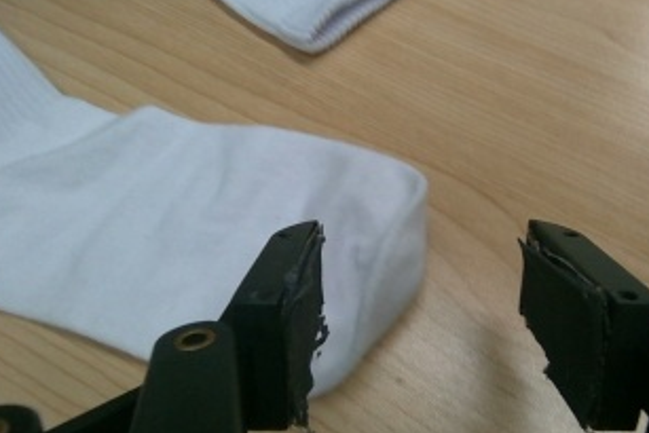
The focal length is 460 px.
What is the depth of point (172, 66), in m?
0.19
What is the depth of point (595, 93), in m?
0.17
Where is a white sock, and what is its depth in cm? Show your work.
Position in the image: (113, 214)
Edges: (99, 339), (185, 118)
Span in pixels = √((185 - 99)² + (339 - 118)²) = 237 px
Physical span ≈ 7.8 cm
Depth = focal length × physical span / span in pixels = 460 × 7.8 / 237 = 15.1 cm
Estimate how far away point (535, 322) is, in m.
0.09
